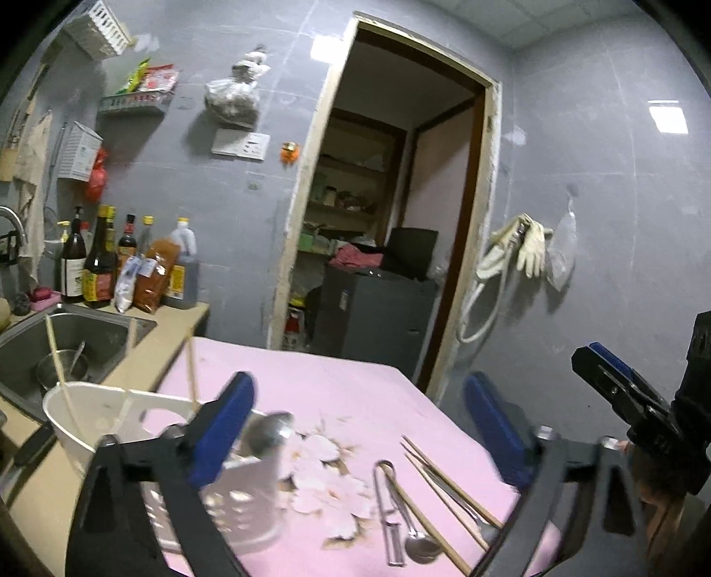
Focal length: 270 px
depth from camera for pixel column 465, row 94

130.0 centimetres

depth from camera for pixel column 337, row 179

206.5 centimetres

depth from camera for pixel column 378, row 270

179.7 centimetres

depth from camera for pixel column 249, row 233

75.9 centimetres

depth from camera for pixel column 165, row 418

26.8 centimetres

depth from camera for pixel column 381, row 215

214.2 centimetres

